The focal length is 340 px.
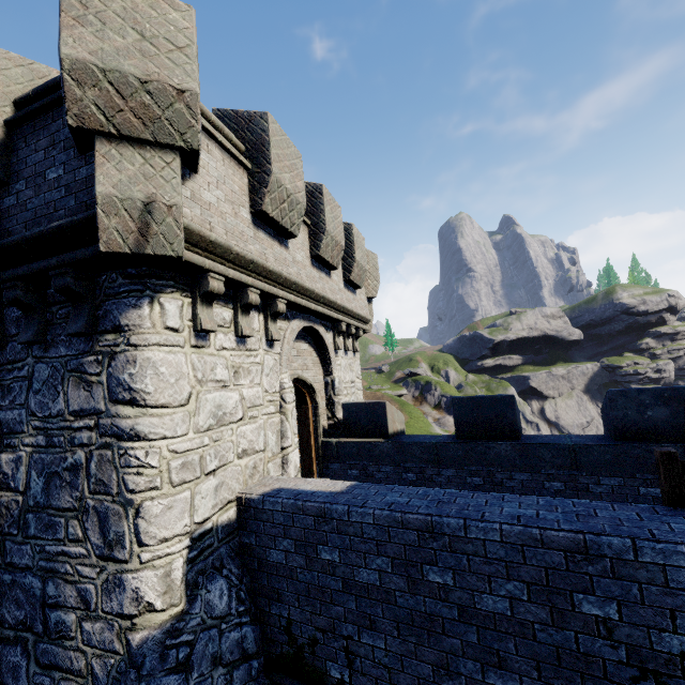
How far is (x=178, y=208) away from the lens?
4230 mm

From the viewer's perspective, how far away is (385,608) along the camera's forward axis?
14.0 feet

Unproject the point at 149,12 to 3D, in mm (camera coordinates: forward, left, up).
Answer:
(4047, 2283, 3901)

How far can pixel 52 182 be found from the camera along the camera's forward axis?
14.4ft

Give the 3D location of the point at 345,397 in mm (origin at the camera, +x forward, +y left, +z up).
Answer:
(11234, -88, -1808)

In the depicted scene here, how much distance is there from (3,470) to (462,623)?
6.62 m

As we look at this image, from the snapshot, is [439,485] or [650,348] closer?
[439,485]

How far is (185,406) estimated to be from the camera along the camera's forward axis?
15.7 ft

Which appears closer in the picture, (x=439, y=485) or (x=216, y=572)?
(x=216, y=572)

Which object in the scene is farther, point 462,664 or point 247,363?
point 247,363

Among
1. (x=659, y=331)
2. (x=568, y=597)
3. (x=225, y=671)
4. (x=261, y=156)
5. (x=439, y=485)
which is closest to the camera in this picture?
(x=568, y=597)

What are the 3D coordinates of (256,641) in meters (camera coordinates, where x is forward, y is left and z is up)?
(4.99, 1.25, -4.36)

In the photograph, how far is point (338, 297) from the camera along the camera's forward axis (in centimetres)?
1024

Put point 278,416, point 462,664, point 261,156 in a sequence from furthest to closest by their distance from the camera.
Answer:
point 278,416, point 261,156, point 462,664

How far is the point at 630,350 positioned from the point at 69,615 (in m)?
92.6

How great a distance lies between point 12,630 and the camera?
15.7 feet

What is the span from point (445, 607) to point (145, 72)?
7052 millimetres

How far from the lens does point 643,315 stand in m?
68.5

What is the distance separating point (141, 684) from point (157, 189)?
19.1 feet

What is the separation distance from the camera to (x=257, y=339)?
6.70 m

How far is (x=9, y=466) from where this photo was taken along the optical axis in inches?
199

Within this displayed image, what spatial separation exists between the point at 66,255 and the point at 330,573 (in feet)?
17.7

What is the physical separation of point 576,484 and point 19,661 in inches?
368
